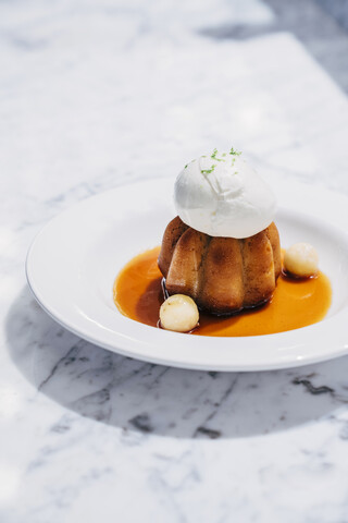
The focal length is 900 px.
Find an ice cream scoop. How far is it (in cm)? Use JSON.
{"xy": [223, 196], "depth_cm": 51.6}
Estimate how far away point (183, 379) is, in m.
0.49
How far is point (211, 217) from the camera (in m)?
0.52
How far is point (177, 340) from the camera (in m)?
0.47
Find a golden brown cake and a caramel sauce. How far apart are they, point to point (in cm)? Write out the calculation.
Golden brown cake: at (220, 267), depth ≈ 53.5 cm
Caramel sauce: at (250, 321), depth ≈ 52.8 cm
Gap across the image ≈ 3.6 cm
Depth gap = 53.5 − 52.8 = 0.7 cm
Distance = √(gap across the image² + depth gap²) = √(3.6² + 0.7²) = 3.7 cm
